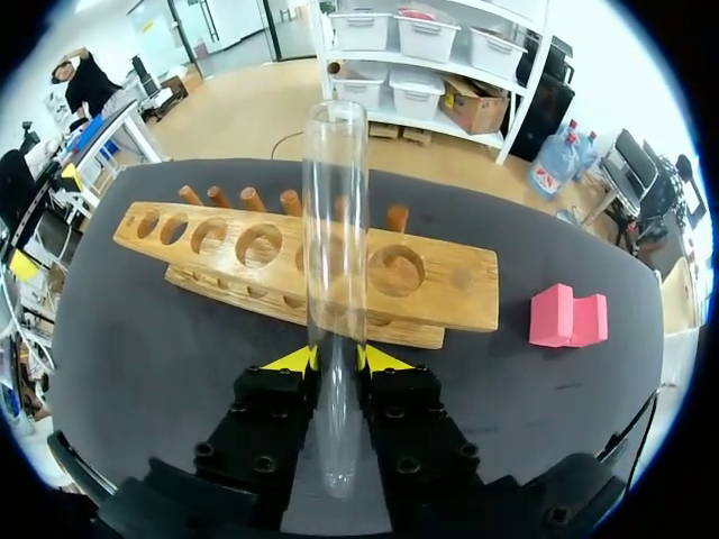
Q: distance camera the rack @ (427,288)
(in centimetres) No need to be exact. Tell me briefly.
A: I'd say 9 centimeters.
Q: distance camera pixel (322,346)
(in centimetres) No need to be exact. Tell me briefly.
A: I'd say 9 centimeters.
Q: distance camera pixel (438,247)
(in centimetres) No need to be exact. Tell me briefly.
A: I'd say 9 centimeters.
Q: distance camera pixel (427,254)
(in centimetres) No need to be exact. Tell me briefly.
A: I'd say 9 centimeters.
Q: distance camera pixel (185,218)
(in centimetres) No need to be exact. Tell me briefly.
A: I'd say 11 centimeters.
Q: distance camera pixel (528,341)
(in centimetres) No need to be exact. Tell me briefly.
A: I'd say 15 centimeters.
Q: How far off is pixel (431,309) from pixel (528,341), in centimetres? No need to be exact. Tell me briefly.
A: Just about 15 centimeters.
Q: In this picture, how far from the camera is pixel (431,309), in centimetres? No need to be exact. Tell me briefly.
A: Approximately 8 centimeters.
